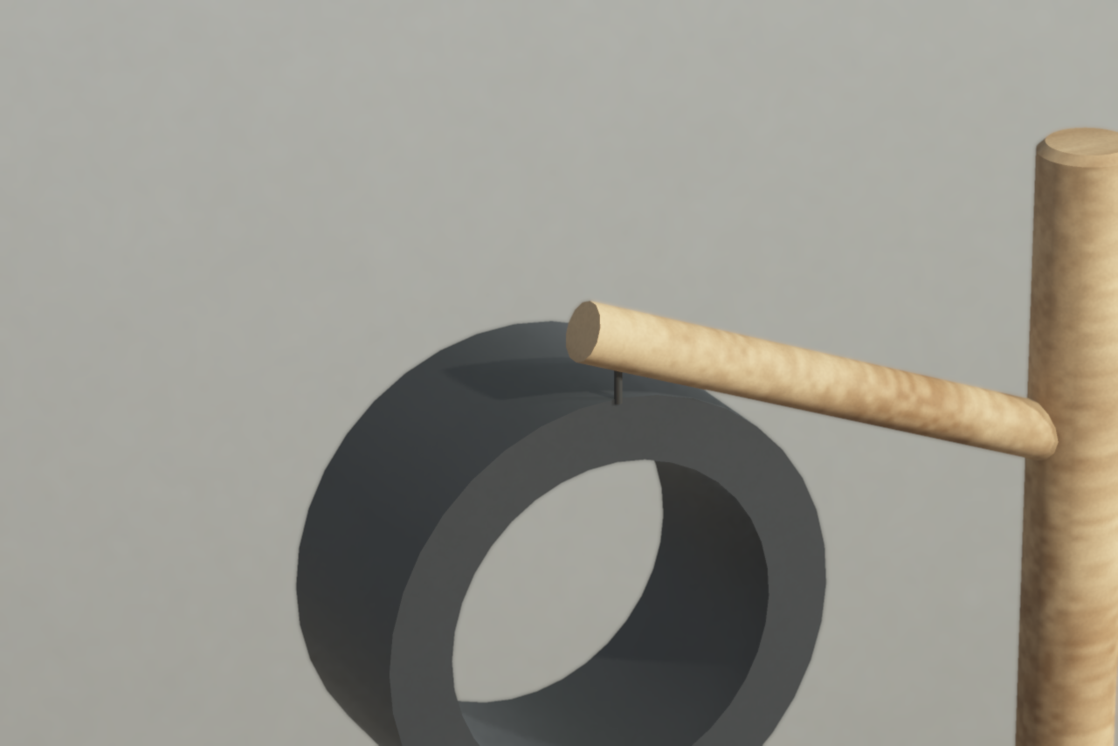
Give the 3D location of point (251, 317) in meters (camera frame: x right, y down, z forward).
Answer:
(-0.234, -0.042, 3.105)

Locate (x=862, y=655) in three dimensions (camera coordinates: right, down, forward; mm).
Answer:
(249, 232, 3345)

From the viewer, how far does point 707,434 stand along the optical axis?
2.821 ft

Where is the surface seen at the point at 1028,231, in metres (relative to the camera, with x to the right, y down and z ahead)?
(0.373, -0.113, 3.237)

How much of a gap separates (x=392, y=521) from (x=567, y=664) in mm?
2443

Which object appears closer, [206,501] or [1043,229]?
[1043,229]

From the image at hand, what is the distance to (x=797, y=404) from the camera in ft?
2.826

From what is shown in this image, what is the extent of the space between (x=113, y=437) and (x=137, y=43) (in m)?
0.314

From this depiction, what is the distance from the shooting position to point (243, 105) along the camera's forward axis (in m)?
3.041

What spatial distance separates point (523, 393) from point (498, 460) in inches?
0.86

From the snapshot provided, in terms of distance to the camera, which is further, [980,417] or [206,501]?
[206,501]

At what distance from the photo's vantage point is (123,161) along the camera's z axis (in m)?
3.035

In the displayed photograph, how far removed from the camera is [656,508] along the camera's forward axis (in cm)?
324.9

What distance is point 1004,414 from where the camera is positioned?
0.886 meters

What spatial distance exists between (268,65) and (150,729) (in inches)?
21.69

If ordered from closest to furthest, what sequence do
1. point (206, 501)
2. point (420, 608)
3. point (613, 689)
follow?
point (420, 608) < point (613, 689) < point (206, 501)

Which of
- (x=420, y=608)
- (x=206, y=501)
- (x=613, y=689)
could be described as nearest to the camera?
(x=420, y=608)

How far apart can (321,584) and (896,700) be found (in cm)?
253.1

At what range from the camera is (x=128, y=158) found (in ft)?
9.956

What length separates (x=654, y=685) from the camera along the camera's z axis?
0.907 metres

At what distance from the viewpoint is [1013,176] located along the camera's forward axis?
126.64 inches

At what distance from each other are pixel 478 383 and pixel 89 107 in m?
2.185
